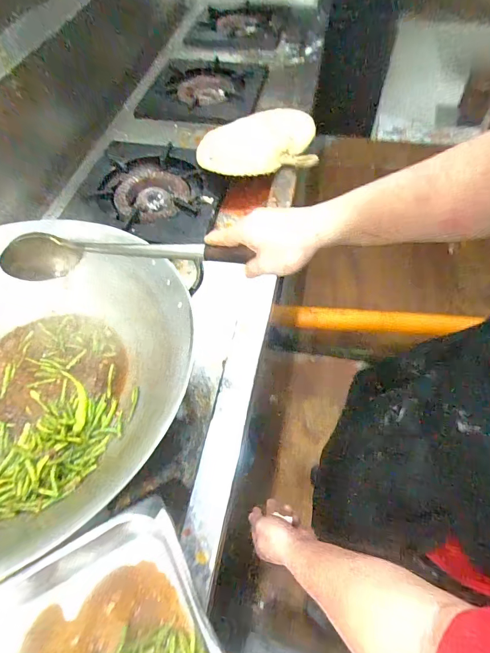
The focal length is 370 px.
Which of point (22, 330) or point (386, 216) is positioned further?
point (22, 330)

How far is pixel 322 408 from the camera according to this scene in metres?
1.42

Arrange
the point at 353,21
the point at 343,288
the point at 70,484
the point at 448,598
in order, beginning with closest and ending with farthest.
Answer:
the point at 448,598 → the point at 70,484 → the point at 353,21 → the point at 343,288

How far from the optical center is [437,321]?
1.35 m

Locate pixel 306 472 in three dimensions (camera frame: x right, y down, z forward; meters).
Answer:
(0.217, 0.511, 1.284)

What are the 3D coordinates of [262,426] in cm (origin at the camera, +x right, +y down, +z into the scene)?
(6.4, 37.0, 135.5)

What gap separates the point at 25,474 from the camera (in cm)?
50.0

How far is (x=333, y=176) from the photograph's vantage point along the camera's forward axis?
3.179 feet

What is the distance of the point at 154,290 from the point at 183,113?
2.775ft

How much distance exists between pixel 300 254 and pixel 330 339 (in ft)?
3.83

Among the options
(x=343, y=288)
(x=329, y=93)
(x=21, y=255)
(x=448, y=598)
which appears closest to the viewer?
(x=448, y=598)

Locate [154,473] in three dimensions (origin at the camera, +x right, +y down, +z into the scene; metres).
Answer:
(-0.149, 0.242, 0.602)

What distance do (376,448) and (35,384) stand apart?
1.879 feet

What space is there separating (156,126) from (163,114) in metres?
0.04

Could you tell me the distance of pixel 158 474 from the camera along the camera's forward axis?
0.60 metres

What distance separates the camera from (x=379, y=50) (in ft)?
2.89

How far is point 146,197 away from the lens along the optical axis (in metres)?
0.99

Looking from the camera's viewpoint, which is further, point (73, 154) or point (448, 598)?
point (73, 154)

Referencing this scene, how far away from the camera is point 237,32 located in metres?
1.47

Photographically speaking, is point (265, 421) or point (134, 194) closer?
point (134, 194)

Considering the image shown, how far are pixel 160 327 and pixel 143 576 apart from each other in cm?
35.0

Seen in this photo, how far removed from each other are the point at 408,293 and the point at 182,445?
1.71 m

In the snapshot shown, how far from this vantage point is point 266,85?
1352 millimetres
